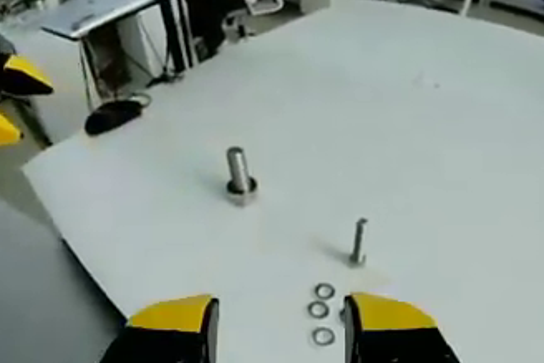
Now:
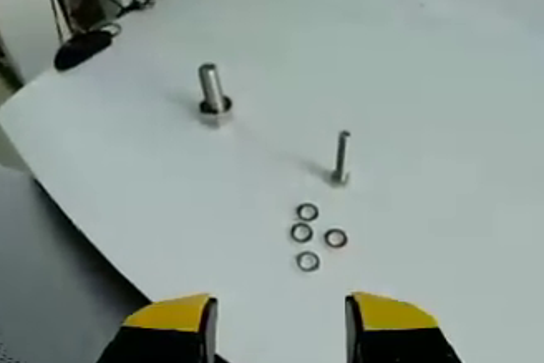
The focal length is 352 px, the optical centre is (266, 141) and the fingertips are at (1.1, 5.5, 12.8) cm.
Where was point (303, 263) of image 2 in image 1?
[319, 338]
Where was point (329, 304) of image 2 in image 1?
out of view
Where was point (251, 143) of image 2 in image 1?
[274, 224]
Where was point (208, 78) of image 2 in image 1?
[235, 160]
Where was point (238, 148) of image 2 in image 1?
[261, 229]
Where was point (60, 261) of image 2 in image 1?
[85, 321]
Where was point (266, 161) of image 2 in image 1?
[287, 242]
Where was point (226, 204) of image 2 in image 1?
[248, 281]
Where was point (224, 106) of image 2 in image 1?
[249, 187]
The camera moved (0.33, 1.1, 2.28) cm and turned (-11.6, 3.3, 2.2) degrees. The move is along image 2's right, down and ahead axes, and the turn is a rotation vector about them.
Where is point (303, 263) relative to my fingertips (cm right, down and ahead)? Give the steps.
Match in image 1: (319, 338)
Lens distortion: too large to triangulate
Depth by eye ≈ 25.4 cm
Right of the camera ≈ 2.8 cm
Down from the camera ≈ 9.2 cm
From the fingertips = (right, down, depth) - fingertips = (2.8, 9.2, 25.4) - (1.1, 5.5, 12.8) = (1.7, 3.7, 12.6) cm
Between the fingers? no
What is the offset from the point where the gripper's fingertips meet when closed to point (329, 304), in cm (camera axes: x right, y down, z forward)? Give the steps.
Match in image 1: out of view, so can't triangulate
Depth by eye ≈ 23.0 cm
Right of the camera ≈ 4.5 cm
Down from the camera ≈ 11.6 cm
From the fingertips = (right, down, depth) - fingertips = (4.5, 11.6, 23.0) - (1.1, 5.5, 12.8) = (3.4, 6.1, 10.2) cm
Between the fingers? no
